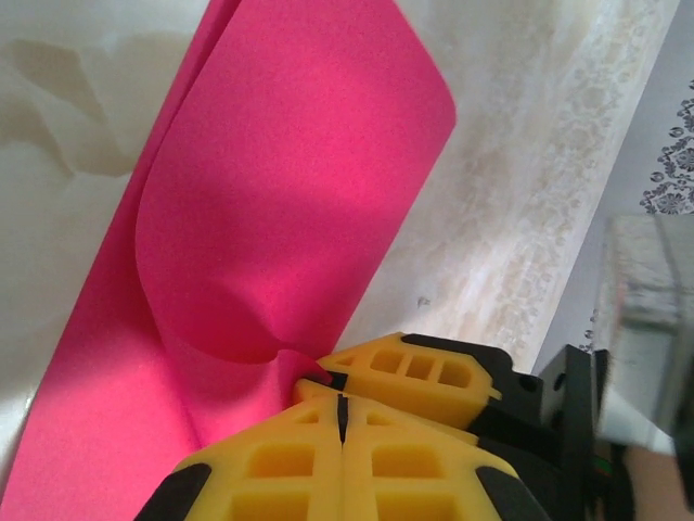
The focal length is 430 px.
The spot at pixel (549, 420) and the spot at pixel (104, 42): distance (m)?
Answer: 0.147 metres
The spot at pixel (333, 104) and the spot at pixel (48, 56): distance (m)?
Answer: 0.068 metres
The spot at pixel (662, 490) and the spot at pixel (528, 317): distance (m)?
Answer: 0.380 metres
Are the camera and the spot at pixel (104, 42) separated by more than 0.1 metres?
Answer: no
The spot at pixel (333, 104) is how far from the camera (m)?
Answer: 0.117 metres
